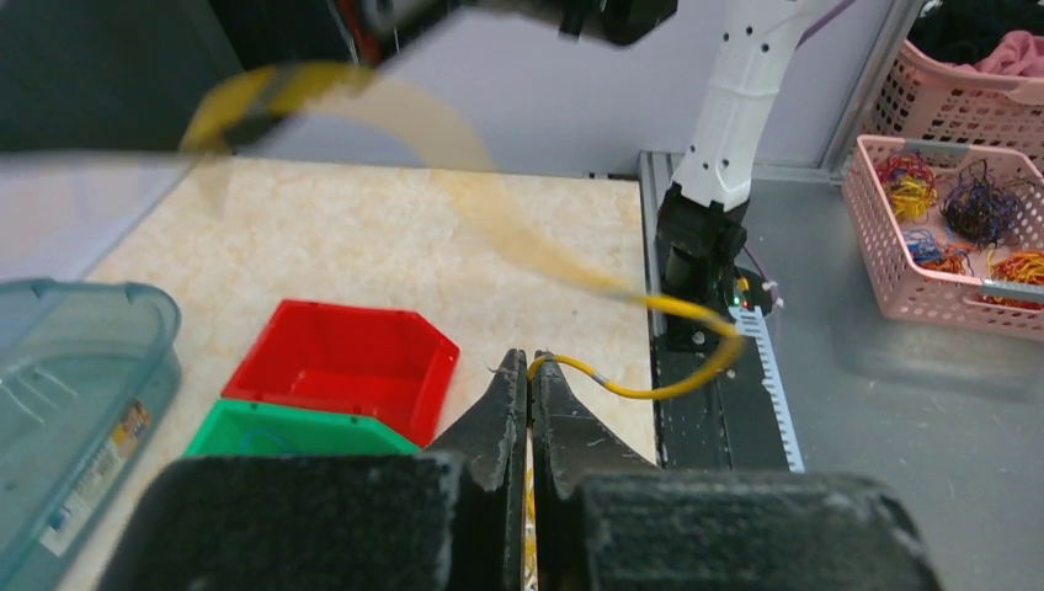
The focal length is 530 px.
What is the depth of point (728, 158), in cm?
48.8
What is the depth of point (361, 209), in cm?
76.4
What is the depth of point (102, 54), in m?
0.126
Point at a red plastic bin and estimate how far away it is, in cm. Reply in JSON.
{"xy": [342, 360], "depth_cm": 56.4}
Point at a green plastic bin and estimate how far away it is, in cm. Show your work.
Pixel: (248, 427)
Endpoints: (201, 427), (385, 427)
Size in pixels = 385 − 201 = 184 px
Actual size ≈ 15.0 cm
Distance from the camera = focal length × actual size ÷ size in pixels = 530 × 15.0 ÷ 184 = 43.2 cm
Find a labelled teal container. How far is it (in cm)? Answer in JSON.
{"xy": [89, 360], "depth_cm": 56.9}
